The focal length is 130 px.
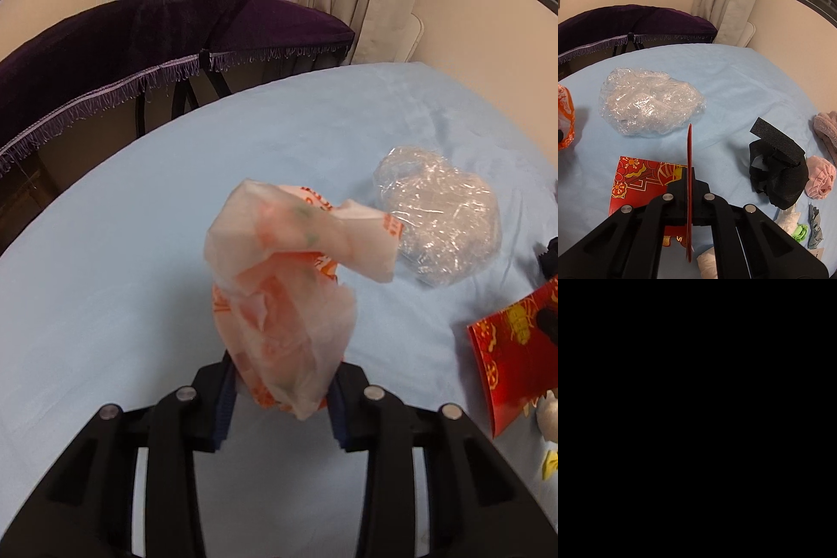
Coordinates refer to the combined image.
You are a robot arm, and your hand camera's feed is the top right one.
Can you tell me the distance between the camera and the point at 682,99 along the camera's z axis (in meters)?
0.160

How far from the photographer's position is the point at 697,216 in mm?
67

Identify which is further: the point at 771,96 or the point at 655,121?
the point at 771,96

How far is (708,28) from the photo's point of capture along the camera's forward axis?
0.528 metres

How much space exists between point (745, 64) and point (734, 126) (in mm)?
315

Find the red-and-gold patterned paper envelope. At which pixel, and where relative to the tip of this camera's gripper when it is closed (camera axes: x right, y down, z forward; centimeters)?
(644, 182), offset (-4.2, 0.8, -1.3)

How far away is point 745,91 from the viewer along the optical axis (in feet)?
0.909

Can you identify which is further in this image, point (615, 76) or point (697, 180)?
point (615, 76)

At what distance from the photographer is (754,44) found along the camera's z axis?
1.969 feet

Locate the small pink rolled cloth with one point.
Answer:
(820, 180)

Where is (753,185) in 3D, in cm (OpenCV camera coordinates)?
(7.8, 6.3, 16.2)

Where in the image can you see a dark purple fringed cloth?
[601, 28]

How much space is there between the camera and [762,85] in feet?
1.059

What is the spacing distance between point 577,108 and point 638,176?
19.0 centimetres

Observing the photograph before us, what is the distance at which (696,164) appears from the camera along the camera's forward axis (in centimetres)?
16.3

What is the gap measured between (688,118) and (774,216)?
0.191 metres

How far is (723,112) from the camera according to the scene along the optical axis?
0.221 meters

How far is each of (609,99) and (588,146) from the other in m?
0.075

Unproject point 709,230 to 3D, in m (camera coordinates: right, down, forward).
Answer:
(0.016, 0.104, 0.124)

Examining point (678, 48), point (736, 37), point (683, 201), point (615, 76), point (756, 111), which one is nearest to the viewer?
point (683, 201)
